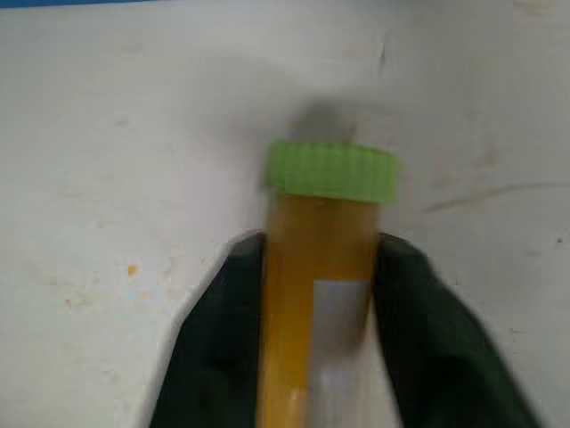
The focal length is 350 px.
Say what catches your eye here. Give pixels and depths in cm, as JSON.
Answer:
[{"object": "tube", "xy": [325, 259], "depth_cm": 8.0}]

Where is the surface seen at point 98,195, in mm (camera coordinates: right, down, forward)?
(-62, -7, 117)

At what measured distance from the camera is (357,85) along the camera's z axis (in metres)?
0.10

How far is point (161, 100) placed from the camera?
0.360ft

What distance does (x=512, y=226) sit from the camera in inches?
3.90

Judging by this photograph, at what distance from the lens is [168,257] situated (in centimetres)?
11.6

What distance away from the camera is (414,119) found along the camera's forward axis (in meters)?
0.10

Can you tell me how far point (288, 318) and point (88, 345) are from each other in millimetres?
85

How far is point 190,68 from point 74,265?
3.08 inches

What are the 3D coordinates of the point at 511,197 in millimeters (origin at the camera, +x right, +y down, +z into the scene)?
(65, -5, 99)

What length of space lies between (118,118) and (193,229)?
0.04 m

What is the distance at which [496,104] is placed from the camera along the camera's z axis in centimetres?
9.7

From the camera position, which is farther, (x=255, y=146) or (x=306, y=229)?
(x=255, y=146)

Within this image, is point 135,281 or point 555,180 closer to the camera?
point 555,180

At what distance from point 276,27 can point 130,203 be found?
0.07m

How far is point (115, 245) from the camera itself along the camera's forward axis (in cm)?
11.9

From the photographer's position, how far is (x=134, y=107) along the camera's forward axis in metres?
0.11
